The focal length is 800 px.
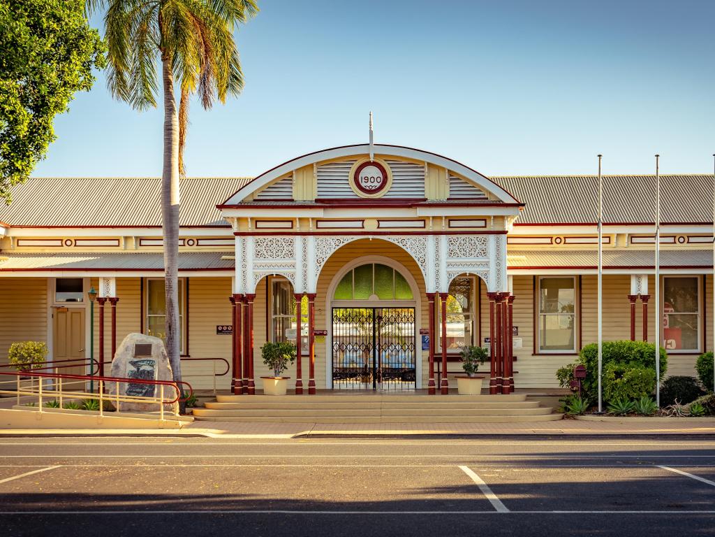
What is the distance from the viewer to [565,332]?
75.5 feet

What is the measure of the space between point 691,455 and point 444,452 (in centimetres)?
426

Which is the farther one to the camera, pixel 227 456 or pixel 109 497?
pixel 227 456

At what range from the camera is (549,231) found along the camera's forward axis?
2334cm

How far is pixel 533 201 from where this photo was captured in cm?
2514

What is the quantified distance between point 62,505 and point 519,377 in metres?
15.2

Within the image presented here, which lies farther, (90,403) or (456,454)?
(90,403)

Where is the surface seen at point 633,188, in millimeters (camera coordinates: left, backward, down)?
(-8890, -25703, -2574)

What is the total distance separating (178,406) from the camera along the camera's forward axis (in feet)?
60.2

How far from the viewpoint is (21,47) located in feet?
54.9

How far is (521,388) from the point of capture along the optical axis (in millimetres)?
22578

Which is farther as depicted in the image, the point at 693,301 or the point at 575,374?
the point at 693,301

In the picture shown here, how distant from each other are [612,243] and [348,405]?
9544 mm

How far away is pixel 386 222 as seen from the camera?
20172mm

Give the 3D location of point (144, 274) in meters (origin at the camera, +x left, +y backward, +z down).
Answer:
(5.66, -21.27, 0.16)

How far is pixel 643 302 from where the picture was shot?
21.2m

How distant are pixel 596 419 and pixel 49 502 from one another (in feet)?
41.3

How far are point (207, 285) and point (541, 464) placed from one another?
12.9 metres

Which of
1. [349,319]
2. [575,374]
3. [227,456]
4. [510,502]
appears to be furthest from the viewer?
[349,319]

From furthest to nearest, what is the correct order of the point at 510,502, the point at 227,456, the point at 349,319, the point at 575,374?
the point at 349,319 > the point at 575,374 > the point at 227,456 > the point at 510,502

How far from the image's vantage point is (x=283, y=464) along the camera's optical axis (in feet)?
42.1

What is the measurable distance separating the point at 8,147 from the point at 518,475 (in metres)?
12.7

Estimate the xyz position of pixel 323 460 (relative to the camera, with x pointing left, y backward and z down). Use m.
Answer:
(0.56, -13.27, 3.18)
